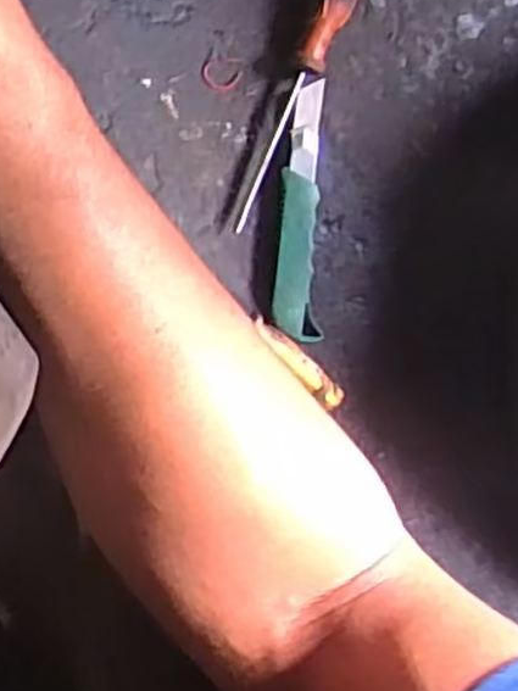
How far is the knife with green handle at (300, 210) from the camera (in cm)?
62.2
